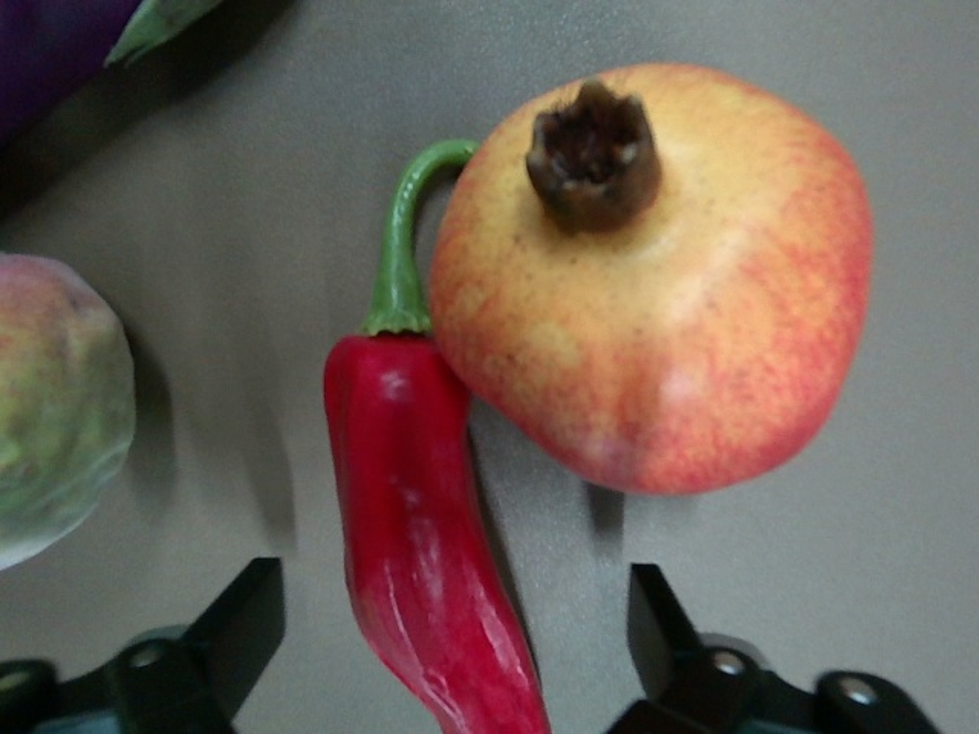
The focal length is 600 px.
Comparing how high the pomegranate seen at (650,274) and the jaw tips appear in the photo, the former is higher.
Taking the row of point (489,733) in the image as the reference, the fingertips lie above it.
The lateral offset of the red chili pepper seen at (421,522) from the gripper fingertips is 5 millimeters left.
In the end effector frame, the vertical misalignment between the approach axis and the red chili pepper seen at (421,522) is 35 millimeters up.
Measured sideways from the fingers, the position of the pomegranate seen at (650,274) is 33 millimeters right.
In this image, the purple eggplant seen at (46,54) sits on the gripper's left.
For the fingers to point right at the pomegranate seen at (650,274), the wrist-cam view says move up.
